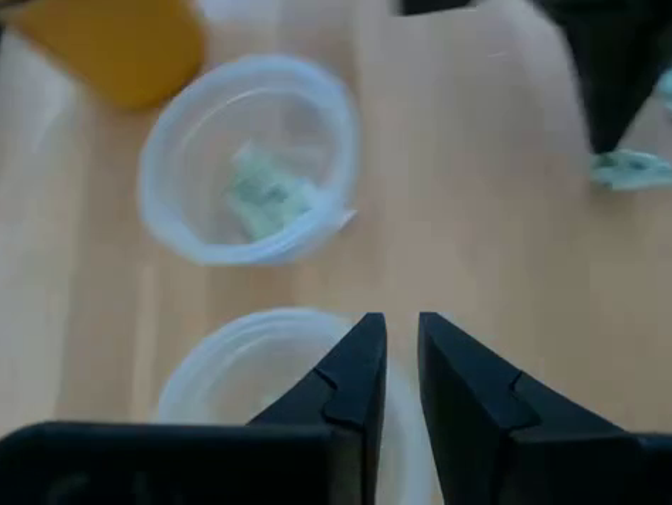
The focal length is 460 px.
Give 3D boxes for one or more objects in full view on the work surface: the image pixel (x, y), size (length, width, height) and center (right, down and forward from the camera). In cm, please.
1. clear plastic container: [304, 117]; [10.7, 10.2, 4.8]; [-3.7, -4.0, 23.3] cm

